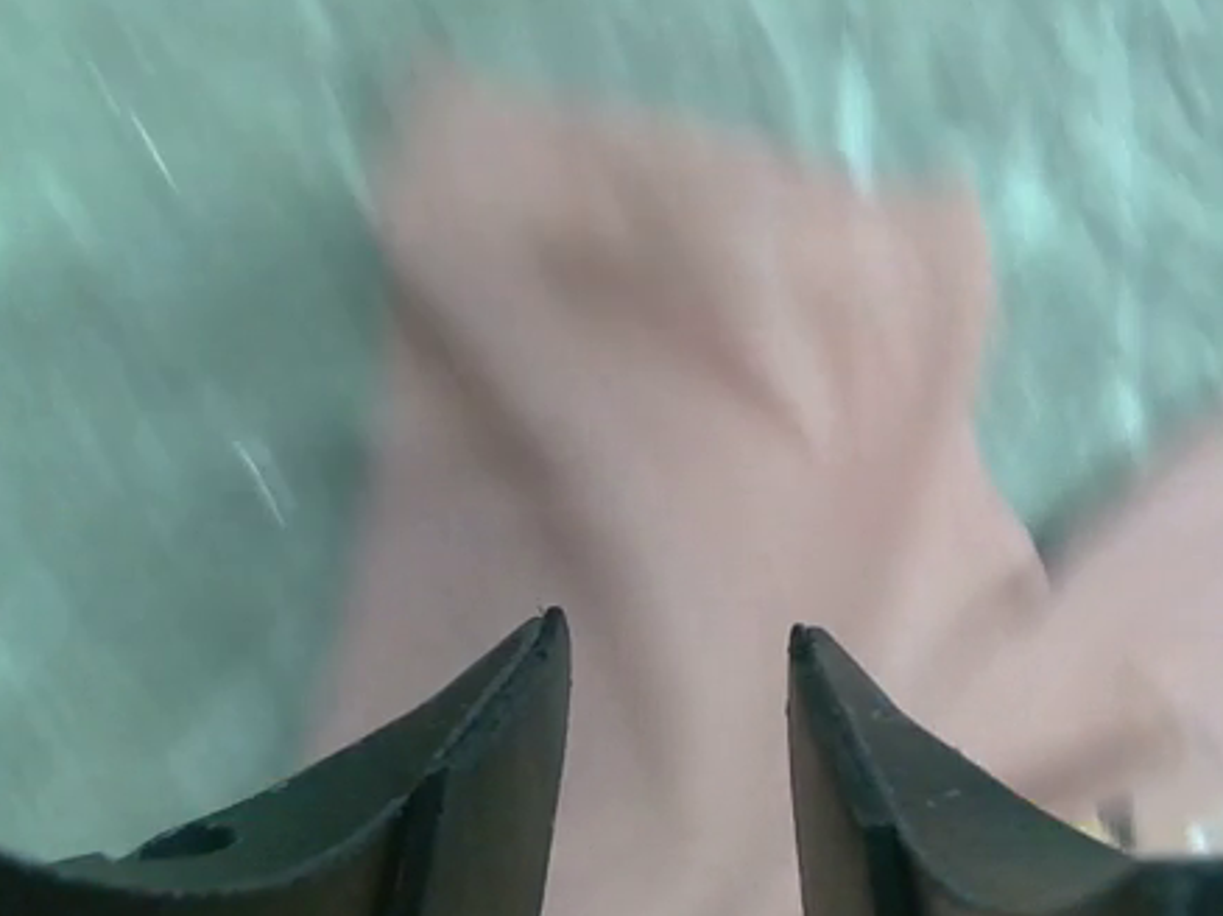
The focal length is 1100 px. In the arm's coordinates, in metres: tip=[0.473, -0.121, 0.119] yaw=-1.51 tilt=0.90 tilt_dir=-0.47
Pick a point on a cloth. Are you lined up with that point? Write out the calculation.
Cloth: at (682, 361)
Going straight down, the gripper lands at: (445, 542)
Offset right in the image ~ 0.056 m
Offset up in the image ~ 0.038 m
Image right, in the arm's axes = (cos(yaw), sin(yaw)) = (cos(-1.51), sin(-1.51)) = (0.061, -0.998)
Image up, in the arm's axes = (-sin(yaw), cos(yaw)) = (0.998, 0.061)
Move = offset right * image right + offset up * image up = 0.056 * (0.061, -0.998) + 0.038 * (0.998, 0.061) = (0.041, -0.054) m
Goal = tip + move = (0.473, -0.121) + (0.041, -0.054) = (0.514, -0.175) m
Length of the move = sqrt(0.041**2 + (-0.054)**2) = 0.068 m
Lined up (within 0.02 m)? 0.068 >= 0.02, so no
